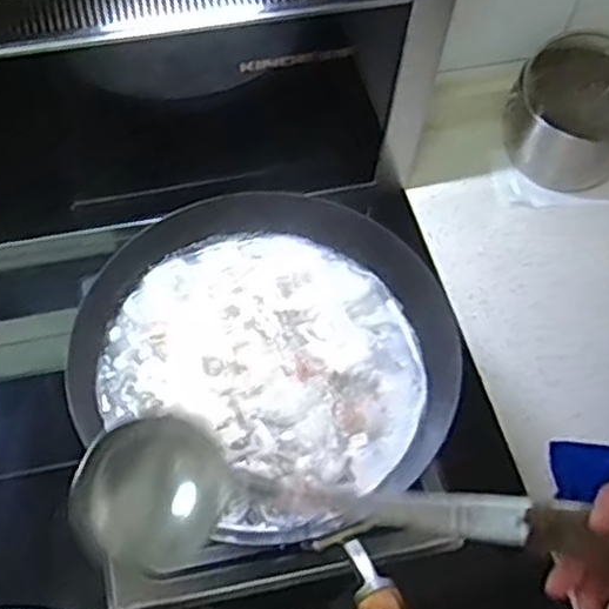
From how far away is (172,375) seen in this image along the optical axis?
698 millimetres

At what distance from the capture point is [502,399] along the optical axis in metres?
0.800

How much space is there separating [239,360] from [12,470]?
0.250 meters

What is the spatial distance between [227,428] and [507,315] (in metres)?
0.334

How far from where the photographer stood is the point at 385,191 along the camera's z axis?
917mm

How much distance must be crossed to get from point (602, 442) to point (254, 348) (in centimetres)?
34.3

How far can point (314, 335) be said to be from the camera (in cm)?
72.5

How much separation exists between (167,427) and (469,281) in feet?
1.556

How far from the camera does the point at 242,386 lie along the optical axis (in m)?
0.698

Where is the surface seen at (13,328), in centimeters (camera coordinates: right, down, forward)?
(-31.4, 2.5, 84.9)

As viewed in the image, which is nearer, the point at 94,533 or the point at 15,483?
the point at 94,533

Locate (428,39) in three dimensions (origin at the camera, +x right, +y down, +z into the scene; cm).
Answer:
(11.7, -25.3, 75.8)

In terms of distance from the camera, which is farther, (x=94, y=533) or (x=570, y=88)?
(x=570, y=88)

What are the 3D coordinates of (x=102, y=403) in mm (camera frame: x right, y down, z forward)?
(-172, 83, 680)

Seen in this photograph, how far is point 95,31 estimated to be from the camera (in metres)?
0.640

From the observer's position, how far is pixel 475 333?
2.744 ft

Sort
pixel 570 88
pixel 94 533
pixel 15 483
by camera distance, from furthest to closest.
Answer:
1. pixel 570 88
2. pixel 15 483
3. pixel 94 533

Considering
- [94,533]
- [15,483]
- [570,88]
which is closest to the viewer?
[94,533]

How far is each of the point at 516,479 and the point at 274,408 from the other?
0.806 feet

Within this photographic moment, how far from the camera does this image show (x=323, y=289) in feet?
2.464

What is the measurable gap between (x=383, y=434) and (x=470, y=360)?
18.1 cm

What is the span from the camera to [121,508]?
0.456 m
